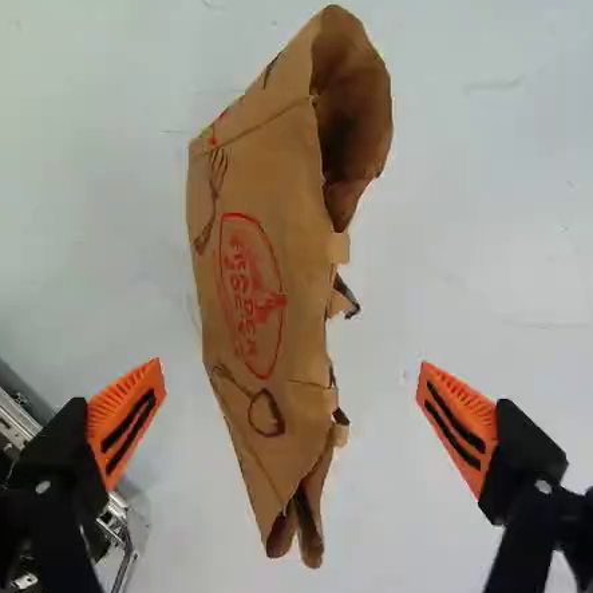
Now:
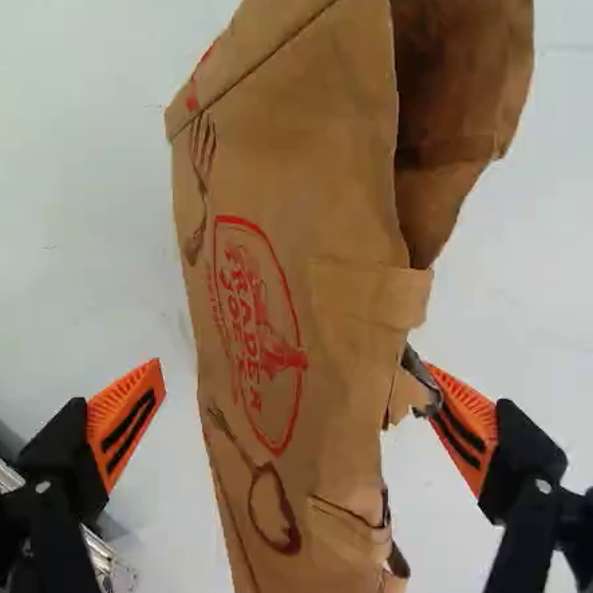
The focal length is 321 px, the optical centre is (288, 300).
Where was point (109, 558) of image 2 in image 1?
[125, 509]
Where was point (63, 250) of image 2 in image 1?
[91, 245]
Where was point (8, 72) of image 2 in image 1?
[50, 103]
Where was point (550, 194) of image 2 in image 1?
[478, 197]
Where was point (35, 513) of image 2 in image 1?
on the gripper
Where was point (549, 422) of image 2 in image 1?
[492, 384]
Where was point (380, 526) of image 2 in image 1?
[329, 388]
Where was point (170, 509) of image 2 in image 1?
[177, 468]
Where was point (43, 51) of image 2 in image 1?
[79, 87]
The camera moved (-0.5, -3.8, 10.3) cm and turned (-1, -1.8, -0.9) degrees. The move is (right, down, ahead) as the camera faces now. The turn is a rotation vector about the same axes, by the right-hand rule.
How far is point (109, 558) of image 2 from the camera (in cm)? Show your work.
In image 1: (125, 509)
Lens distortion: too large to triangulate
Depth: about 47.8 cm
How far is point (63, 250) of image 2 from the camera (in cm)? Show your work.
In image 1: (91, 245)
Lens distortion: small
With the camera's turn undone = (91, 245) rotated by (1, 1.8, 0.9) degrees = (105, 237)
Parallax in x = 105 - 63 = 42 px
Pixels from centre = 105 - 288 = -183 px
Depth = (focal length * move right - pixels from centre * move ahead) / parallax = (321 * (-0.5) - (-183) * 10.3) / 42 = (-160.5 - (-1884.9)) / 42 = 1724.4 / 42 = 41.1 cm
